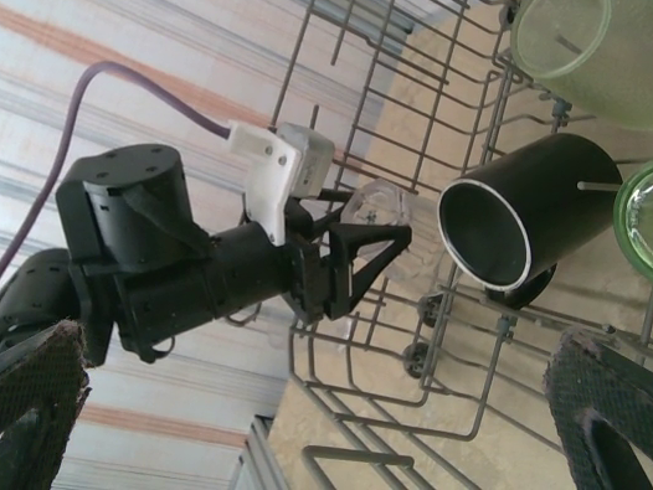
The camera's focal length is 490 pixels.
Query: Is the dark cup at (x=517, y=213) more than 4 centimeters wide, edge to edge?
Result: Yes.
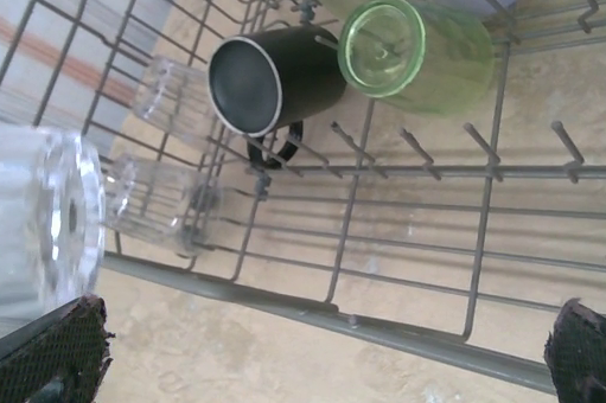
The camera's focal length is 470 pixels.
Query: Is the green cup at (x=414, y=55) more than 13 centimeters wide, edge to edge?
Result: No.
